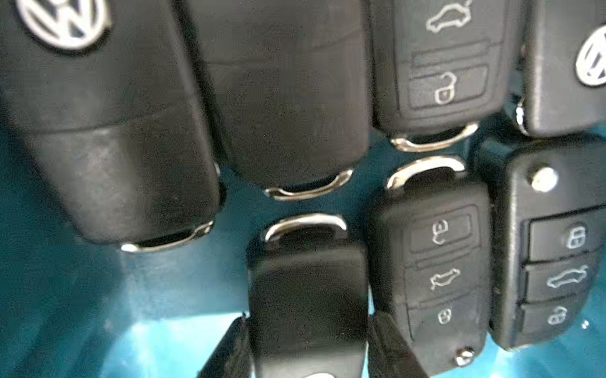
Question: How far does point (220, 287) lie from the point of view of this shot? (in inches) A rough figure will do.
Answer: 4 inches

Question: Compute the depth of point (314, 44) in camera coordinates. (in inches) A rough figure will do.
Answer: 2 inches

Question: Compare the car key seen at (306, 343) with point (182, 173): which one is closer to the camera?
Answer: point (182, 173)

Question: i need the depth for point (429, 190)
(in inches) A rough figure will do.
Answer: 3 inches

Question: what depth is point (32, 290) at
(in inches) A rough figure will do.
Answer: 3 inches

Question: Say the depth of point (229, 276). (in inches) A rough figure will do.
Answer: 4 inches

